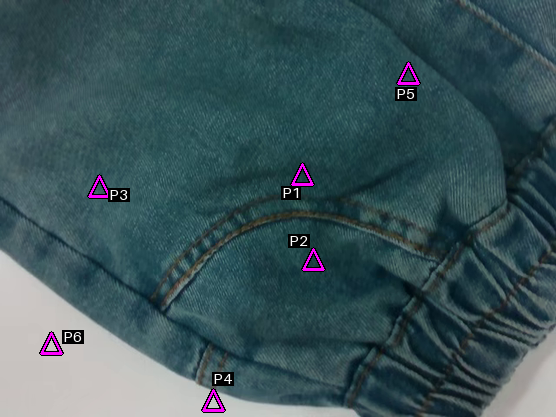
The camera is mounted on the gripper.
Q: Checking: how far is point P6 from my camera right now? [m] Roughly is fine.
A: 0.22 meters
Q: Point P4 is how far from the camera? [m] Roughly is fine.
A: 0.21 meters
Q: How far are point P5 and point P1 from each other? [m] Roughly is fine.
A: 0.05 meters
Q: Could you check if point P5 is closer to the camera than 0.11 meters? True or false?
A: false
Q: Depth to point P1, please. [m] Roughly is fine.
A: 0.20 meters
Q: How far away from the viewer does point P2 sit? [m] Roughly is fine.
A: 0.20 meters
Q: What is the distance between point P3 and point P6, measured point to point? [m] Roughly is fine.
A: 0.07 meters
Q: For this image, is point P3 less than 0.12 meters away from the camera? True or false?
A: false
